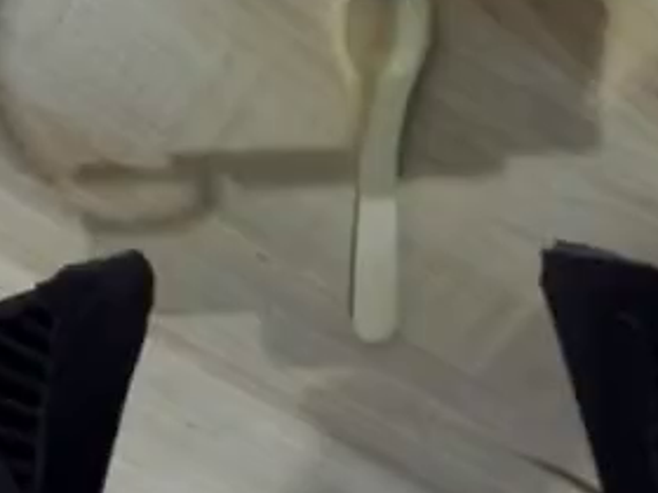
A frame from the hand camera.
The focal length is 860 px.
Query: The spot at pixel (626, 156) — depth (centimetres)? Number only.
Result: 23.9
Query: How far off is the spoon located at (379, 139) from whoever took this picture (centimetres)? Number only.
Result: 23.1
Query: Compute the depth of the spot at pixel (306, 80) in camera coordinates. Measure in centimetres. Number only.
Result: 22.7
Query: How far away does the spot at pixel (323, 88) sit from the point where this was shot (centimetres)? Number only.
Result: 22.8
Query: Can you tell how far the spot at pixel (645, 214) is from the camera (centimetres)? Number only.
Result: 24.7
